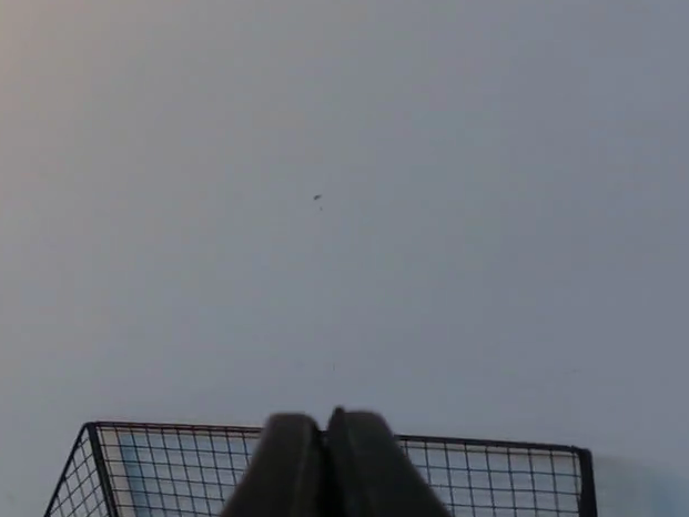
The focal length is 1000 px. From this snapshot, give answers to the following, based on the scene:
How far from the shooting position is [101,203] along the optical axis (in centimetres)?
64.9

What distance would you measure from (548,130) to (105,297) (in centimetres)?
31.9

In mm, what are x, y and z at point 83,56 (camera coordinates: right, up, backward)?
(-160, 124, -607)

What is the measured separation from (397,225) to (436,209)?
0.085 ft

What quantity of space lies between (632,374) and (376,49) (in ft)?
0.783

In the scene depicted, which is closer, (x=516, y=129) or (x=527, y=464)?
(x=516, y=129)

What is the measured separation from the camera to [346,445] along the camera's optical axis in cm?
10.5

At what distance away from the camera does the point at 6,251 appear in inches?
27.14

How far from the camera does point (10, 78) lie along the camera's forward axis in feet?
2.063

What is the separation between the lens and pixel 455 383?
2.069 ft

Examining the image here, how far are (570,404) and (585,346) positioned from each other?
41mm

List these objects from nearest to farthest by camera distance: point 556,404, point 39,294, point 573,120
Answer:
point 573,120
point 556,404
point 39,294

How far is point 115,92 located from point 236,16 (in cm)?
9.8

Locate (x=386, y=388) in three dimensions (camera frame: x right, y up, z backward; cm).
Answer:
(2.7, -8.3, -64.7)

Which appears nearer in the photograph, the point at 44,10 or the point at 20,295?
the point at 44,10

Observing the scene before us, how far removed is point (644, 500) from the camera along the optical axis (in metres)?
0.629

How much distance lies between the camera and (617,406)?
60.6 cm

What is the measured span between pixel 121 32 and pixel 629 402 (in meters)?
0.371

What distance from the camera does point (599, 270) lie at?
57.3 cm

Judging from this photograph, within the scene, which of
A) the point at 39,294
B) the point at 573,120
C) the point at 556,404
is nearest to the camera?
the point at 573,120

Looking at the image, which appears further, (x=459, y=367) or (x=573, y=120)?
(x=459, y=367)

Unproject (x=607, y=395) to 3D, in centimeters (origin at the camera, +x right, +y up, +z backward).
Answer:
(15.4, -8.0, -60.5)

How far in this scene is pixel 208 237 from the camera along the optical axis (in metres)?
0.637
